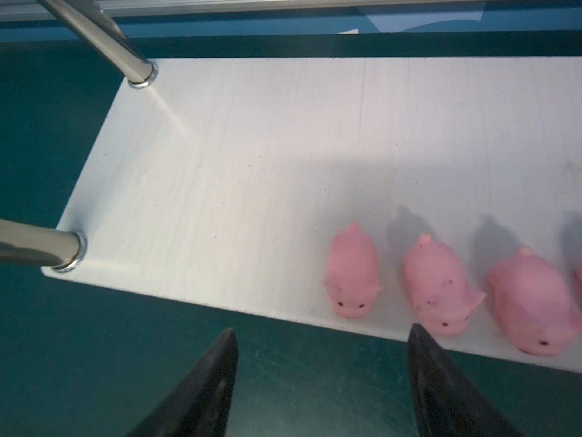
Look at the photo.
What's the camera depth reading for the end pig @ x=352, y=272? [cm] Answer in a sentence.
Its depth is about 13.3 cm.
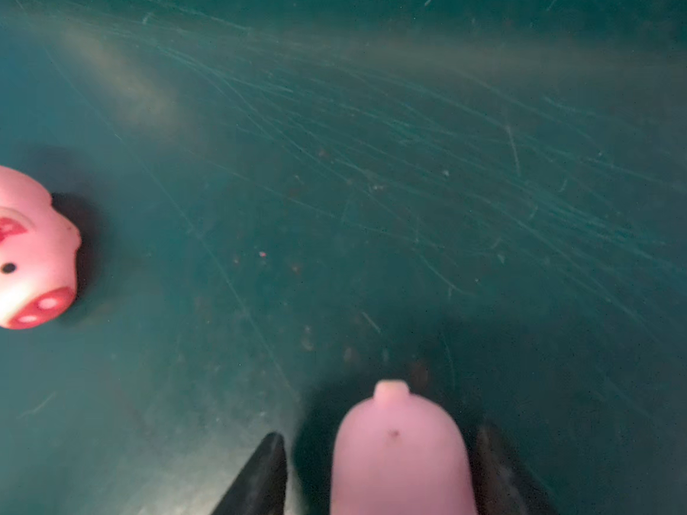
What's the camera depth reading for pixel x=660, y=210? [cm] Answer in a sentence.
Its depth is about 9.8 cm.
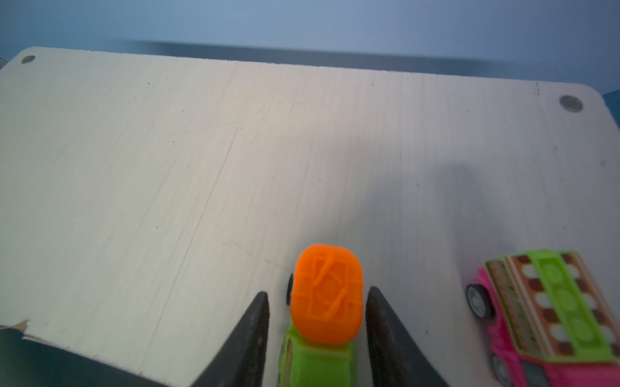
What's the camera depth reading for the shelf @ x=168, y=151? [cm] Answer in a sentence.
Its depth is about 15.0 cm.
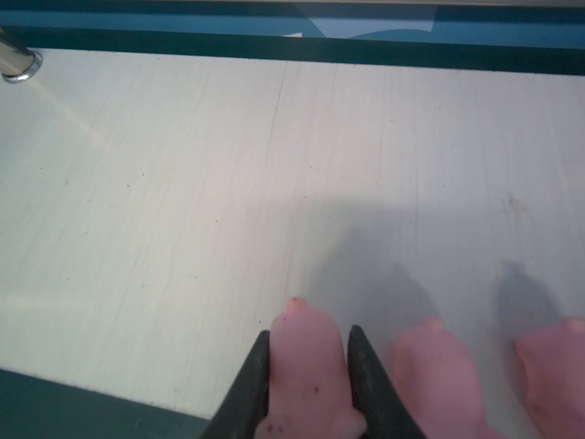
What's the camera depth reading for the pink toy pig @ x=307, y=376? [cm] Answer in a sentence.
Its depth is about 7.6 cm.
